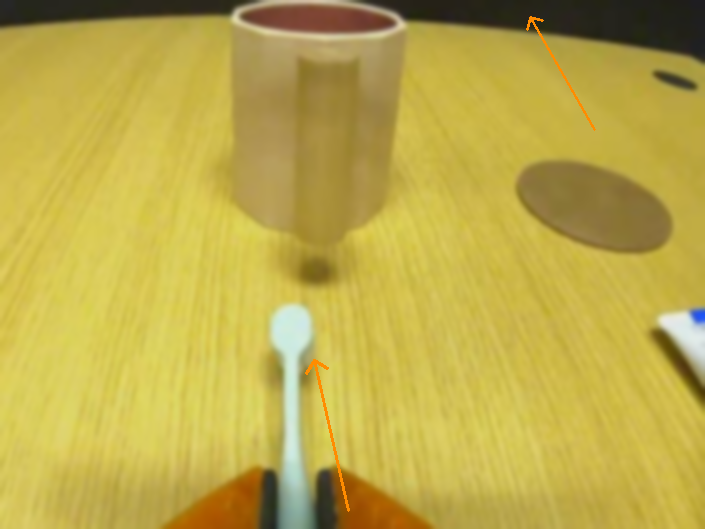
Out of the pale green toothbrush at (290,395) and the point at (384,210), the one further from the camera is the point at (384,210).
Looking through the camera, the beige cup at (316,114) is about 19 cm away.
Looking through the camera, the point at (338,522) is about 12 cm away.
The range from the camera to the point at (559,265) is 26 cm.
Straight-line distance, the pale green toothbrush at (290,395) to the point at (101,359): 7 cm.
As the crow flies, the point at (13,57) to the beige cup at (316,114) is 42 cm.
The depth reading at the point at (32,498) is 14 cm.
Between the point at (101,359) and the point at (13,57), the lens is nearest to the point at (101,359).
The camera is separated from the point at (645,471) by 17 cm.
